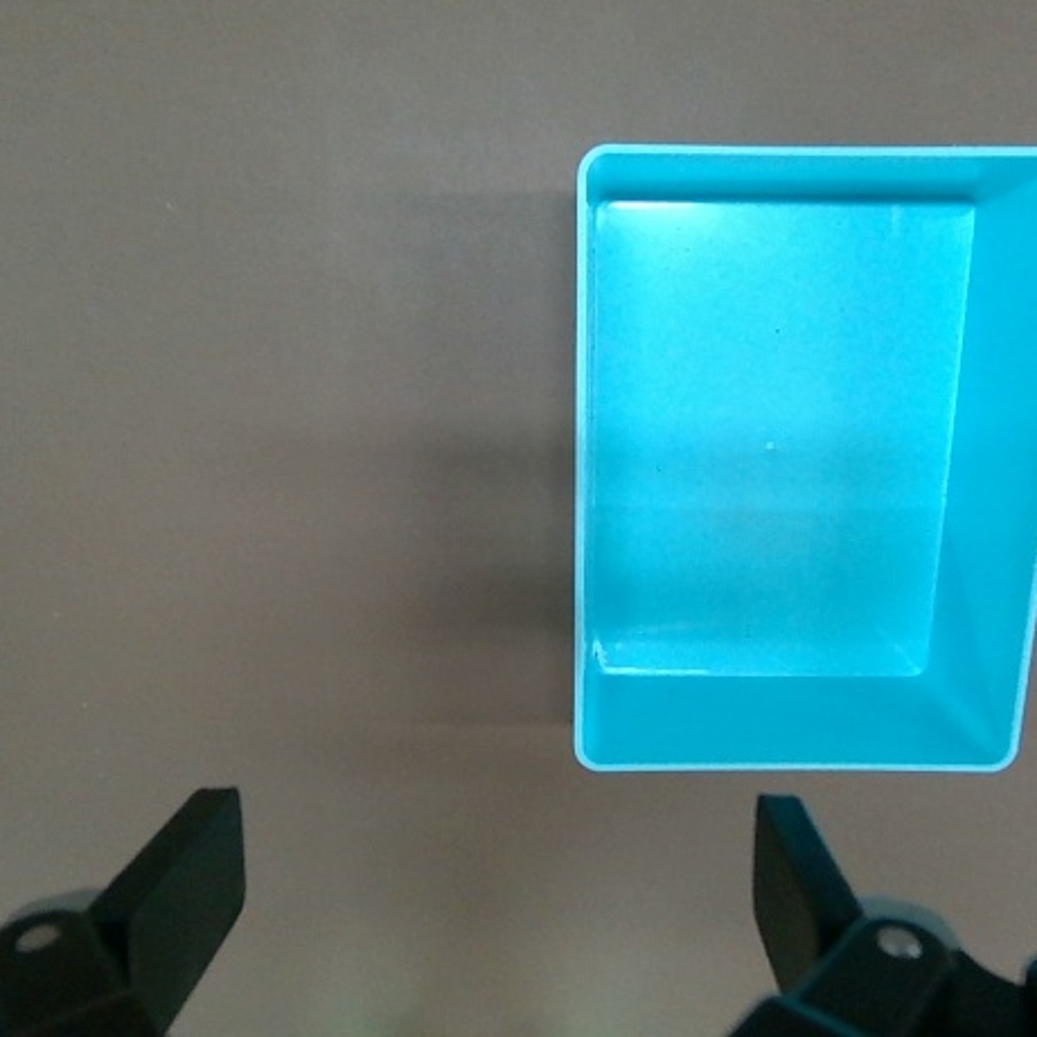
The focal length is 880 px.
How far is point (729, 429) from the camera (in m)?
0.529
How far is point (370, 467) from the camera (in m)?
0.536
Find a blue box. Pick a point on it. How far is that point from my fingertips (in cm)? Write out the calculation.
Where the fingertips would meet: pixel (507, 817), depth ~ 16.4 cm
Blue box: pixel (826, 337), depth ~ 51.5 cm
Forward = object depth - fingertip depth = 51.5 - 16.4 = 35.1 cm
Right of the fingertips ~ 16.5 cm
Down from the fingertips ~ -15.6 cm
Straight-line distance = sqrt(forward**2 + right**2 + down**2) = sqrt(35.1**2 + 16.5**2 + (-15.6)**2) = 41.8 cm
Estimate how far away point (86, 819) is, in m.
0.596
